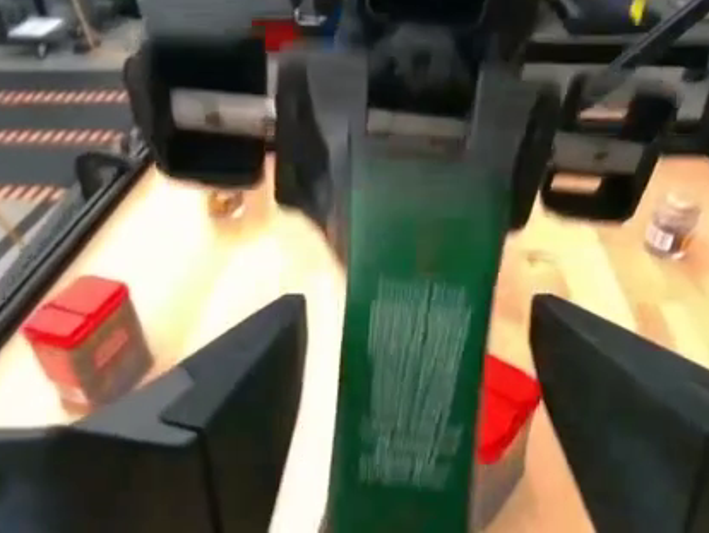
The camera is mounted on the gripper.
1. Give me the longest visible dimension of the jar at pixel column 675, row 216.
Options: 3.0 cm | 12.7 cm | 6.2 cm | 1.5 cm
6.2 cm
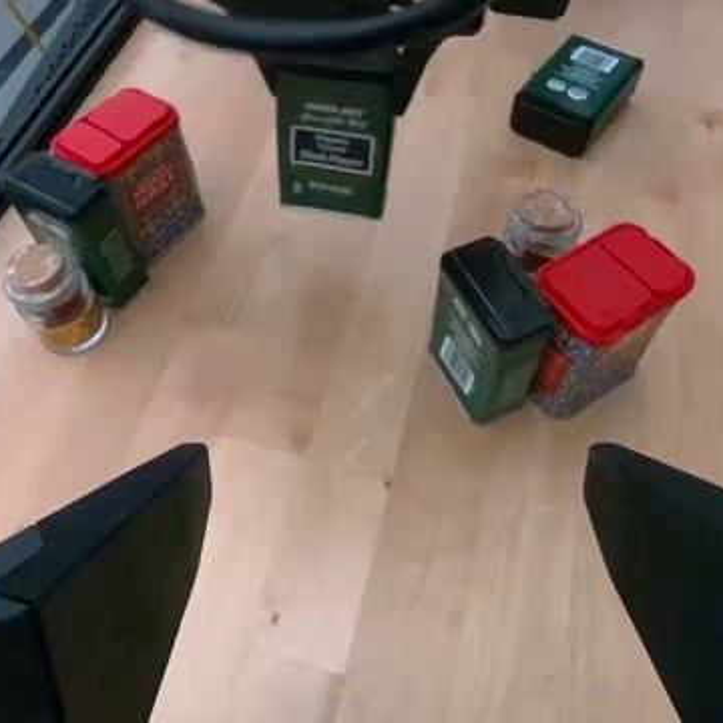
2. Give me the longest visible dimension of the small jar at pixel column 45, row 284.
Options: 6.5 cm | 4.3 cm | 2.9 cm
6.5 cm
